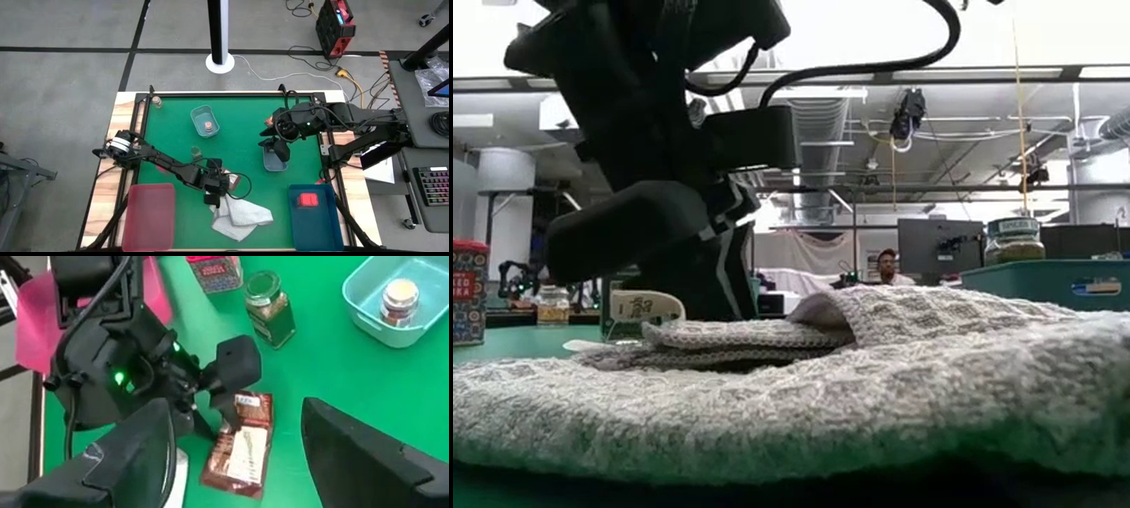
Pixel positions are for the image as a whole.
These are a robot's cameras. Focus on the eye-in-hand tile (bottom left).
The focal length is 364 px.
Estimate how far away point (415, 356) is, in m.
0.430
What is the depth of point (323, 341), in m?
0.480
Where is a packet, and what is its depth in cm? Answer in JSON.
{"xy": [237, 449], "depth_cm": 43.2}
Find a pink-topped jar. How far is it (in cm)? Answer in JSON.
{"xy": [215, 264], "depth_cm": 53.0}
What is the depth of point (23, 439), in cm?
160.7
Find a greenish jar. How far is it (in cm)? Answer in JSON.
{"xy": [269, 307], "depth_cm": 42.4}
